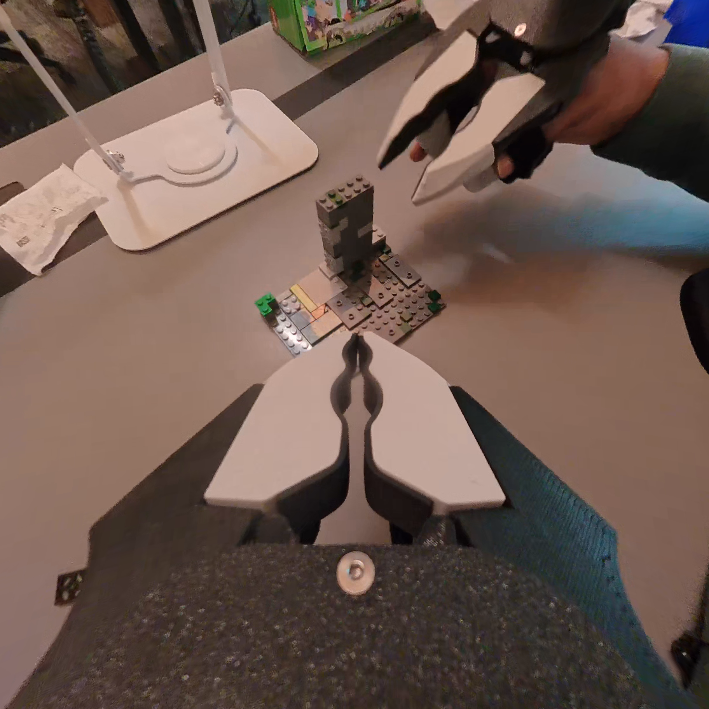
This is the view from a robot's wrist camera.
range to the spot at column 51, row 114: 1500 millimeters
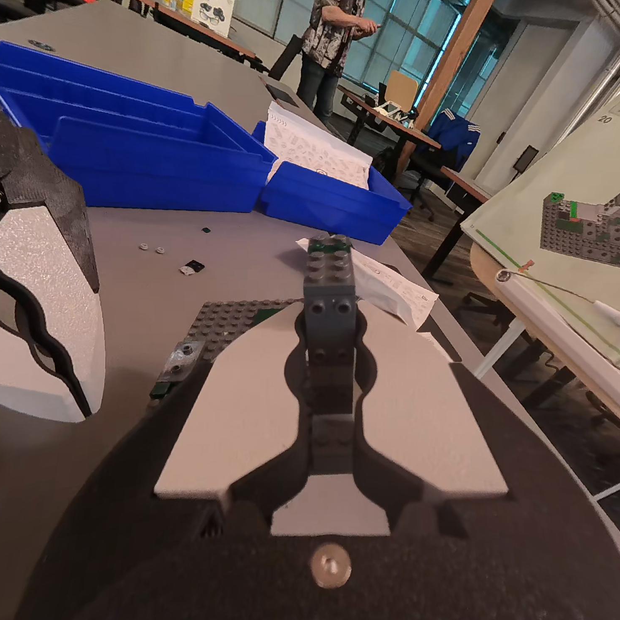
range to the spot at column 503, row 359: 2086 millimeters
